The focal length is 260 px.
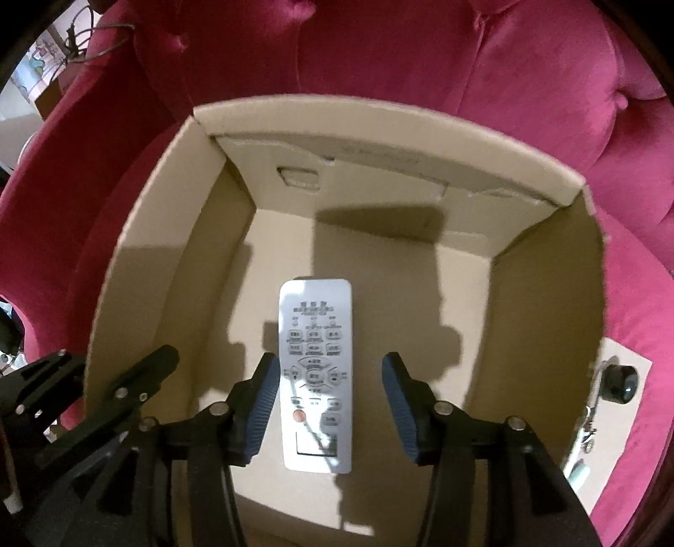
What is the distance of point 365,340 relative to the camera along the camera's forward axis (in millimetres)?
179

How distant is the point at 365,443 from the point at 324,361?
71mm

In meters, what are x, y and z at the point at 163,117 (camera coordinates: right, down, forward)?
(-0.292, -0.300, 0.301)

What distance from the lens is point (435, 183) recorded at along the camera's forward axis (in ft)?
0.400

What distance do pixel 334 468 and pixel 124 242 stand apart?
0.602 feet

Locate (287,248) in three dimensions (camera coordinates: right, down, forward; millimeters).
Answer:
(-36, -33, 202)

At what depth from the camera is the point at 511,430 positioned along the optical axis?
5.8cm

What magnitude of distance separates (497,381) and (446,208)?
11.2 centimetres

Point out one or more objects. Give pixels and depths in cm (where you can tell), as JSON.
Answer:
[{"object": "open cardboard box", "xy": [379, 122], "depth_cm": 9.5}, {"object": "remote control", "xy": [316, 370], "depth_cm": 15.6}, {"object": "pink tufted velvet sofa", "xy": [421, 63]}]

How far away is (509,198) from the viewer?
4.22 inches

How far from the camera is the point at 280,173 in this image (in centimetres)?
15.8

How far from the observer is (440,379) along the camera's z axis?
16.6 cm

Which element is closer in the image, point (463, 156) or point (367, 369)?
point (463, 156)

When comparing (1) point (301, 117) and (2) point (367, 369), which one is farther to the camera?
(2) point (367, 369)

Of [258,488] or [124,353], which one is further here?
[258,488]

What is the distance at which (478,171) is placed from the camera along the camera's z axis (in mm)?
99

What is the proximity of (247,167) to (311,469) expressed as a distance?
0.694ft

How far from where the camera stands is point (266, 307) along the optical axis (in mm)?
193
